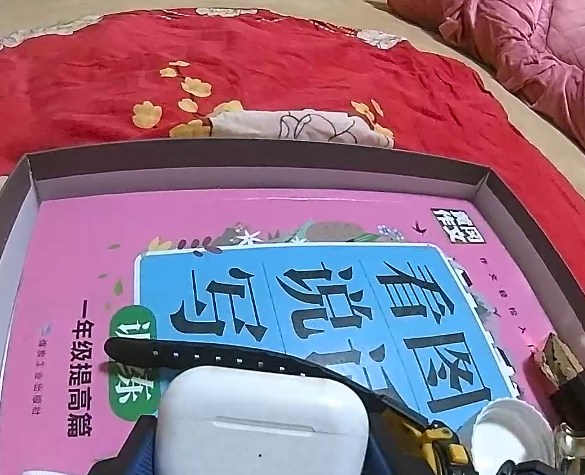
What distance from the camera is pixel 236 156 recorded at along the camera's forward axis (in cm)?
21.9

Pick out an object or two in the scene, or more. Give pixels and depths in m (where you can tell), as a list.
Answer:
- pink book (60, 282): 0.157 m
- black watch strap (202, 357)
- grey tray (21, 192): 0.173 m

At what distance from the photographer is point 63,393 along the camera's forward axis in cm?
12.1

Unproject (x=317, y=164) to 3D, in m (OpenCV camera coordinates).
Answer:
(0.015, -0.044, 0.234)

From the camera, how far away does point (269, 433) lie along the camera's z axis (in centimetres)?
9.0

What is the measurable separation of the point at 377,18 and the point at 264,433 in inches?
35.95

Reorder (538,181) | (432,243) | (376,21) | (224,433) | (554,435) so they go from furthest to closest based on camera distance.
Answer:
(376,21), (538,181), (432,243), (554,435), (224,433)

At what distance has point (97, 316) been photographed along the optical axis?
14.8 cm

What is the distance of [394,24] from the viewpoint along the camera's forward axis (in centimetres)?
78.7

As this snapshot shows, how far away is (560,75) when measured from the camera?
578mm

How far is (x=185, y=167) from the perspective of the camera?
0.699 feet

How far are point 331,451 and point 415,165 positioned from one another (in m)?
0.202

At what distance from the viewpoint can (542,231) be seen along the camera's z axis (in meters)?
0.219

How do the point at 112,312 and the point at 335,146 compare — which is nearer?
the point at 112,312

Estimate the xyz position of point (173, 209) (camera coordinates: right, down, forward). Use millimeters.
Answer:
(-62, -16, 204)

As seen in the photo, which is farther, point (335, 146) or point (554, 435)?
point (335, 146)

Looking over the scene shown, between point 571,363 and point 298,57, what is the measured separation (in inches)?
15.14

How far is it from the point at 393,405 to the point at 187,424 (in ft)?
0.218
